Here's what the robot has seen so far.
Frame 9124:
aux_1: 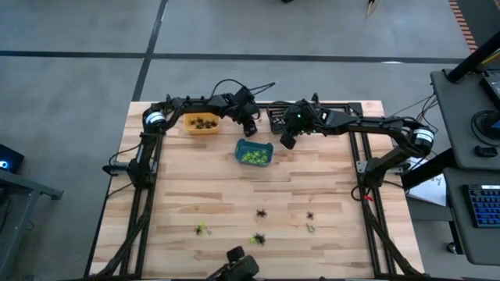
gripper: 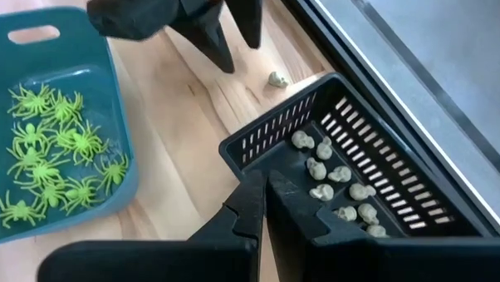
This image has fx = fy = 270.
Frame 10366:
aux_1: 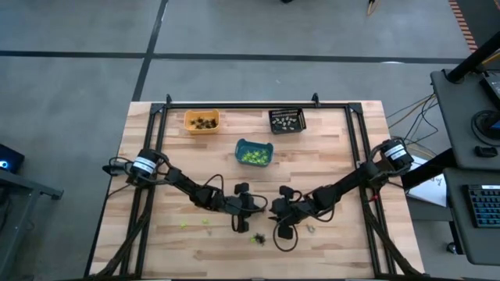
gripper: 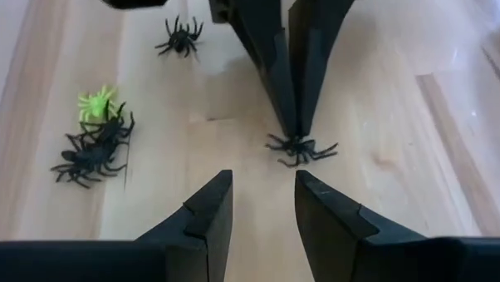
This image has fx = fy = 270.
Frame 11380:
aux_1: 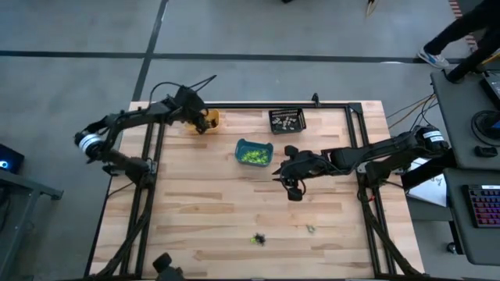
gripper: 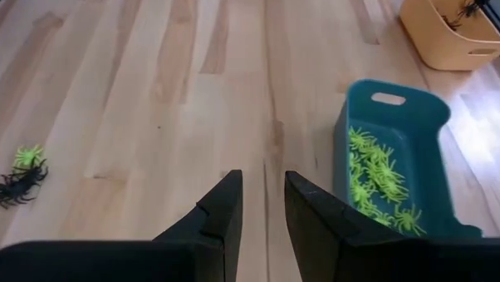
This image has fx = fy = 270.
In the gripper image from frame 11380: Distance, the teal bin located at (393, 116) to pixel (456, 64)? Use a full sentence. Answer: The 3D distance between the teal bin located at (393, 116) and pixel (456, 64) comes to 153 mm.
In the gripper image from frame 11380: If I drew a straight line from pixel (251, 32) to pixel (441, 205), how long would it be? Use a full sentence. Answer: The segment joining pixel (251, 32) and pixel (441, 205) has a length of 300 mm.
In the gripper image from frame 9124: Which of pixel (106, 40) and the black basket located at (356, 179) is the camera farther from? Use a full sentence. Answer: From the camera's viewpoint, the farther of pixel (106, 40) and the black basket located at (356, 179) is the black basket located at (356, 179).
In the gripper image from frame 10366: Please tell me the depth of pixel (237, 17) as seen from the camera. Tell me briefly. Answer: The picture puts pixel (237, 17) at a depth of 118 mm.
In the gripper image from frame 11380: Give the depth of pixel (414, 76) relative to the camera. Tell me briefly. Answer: Looking through the camera, pixel (414, 76) is about 367 mm away.
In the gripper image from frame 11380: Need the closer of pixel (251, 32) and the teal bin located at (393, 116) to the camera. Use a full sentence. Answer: Out of pixel (251, 32) and the teal bin located at (393, 116), closest to the camera is the teal bin located at (393, 116).
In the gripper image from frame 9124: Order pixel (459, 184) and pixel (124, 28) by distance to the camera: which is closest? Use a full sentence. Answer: Comparing pixel (459, 184) and pixel (124, 28), the smaller distance from the camera belongs to pixel (124, 28).
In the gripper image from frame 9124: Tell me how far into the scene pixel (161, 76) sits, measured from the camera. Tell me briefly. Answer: The depth of pixel (161, 76) is 249 mm.
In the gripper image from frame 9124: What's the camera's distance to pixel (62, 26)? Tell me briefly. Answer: Along the camera's viewing axis, pixel (62, 26) is 200 mm out.
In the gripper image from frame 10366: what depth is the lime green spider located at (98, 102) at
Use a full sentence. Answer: Looking through the camera, the lime green spider located at (98, 102) is about 156 mm away.
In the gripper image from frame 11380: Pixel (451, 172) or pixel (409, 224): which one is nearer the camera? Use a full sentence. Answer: Of pixel (409, 224) and pixel (451, 172), the one nearer the lens is pixel (409, 224).
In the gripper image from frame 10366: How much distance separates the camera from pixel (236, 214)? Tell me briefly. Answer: Measured from the camera, pixel (236, 214) is 131 mm away.
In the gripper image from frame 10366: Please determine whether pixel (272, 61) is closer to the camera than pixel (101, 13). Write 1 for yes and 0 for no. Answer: 1
